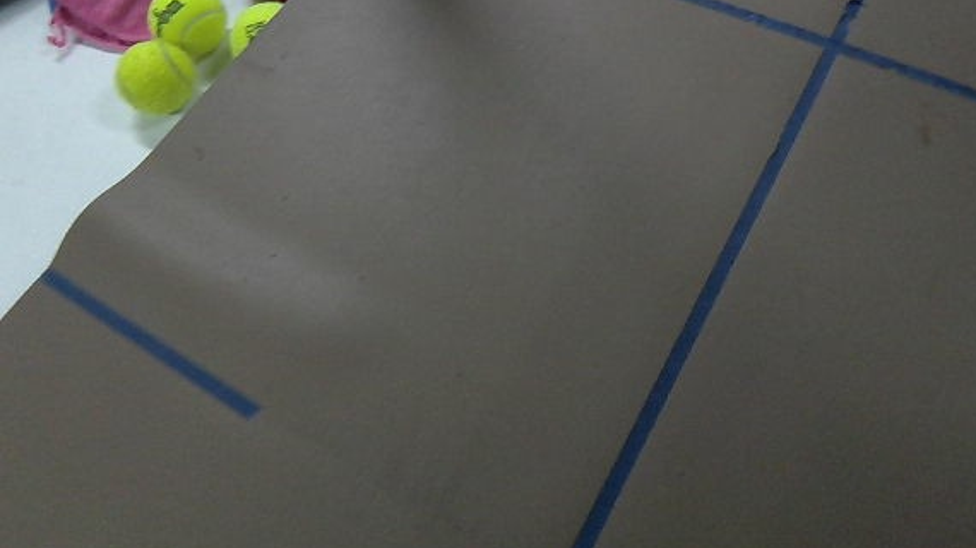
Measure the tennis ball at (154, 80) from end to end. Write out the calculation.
True size: about 6.5 cm
Endpoints: (154, 40), (154, 113)
Apparent size = 113 - 40 = 73 px
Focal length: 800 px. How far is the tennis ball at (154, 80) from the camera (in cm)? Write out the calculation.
Depth = focal length * true size / apparent size = 800 * 6.5 / 73 = 71.2 cm
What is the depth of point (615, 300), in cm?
48.9
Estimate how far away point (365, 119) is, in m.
0.575
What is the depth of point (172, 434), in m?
0.472
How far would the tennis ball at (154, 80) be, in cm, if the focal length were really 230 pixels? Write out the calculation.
Depth = focal length * true size / apparent size = 230 * 6.5 / 73 = 20.5 cm
